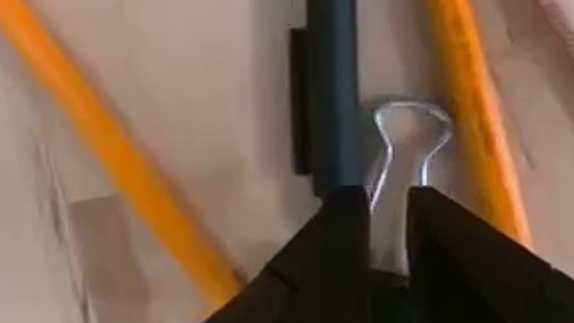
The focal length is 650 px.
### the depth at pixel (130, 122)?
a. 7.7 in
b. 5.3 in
b

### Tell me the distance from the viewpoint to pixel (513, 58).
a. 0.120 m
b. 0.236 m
a

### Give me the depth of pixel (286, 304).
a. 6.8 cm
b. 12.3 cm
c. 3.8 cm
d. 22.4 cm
a

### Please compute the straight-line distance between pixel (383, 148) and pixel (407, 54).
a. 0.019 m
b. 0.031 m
a

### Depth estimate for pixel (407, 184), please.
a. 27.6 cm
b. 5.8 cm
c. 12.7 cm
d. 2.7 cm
c

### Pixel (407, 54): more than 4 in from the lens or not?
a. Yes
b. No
a

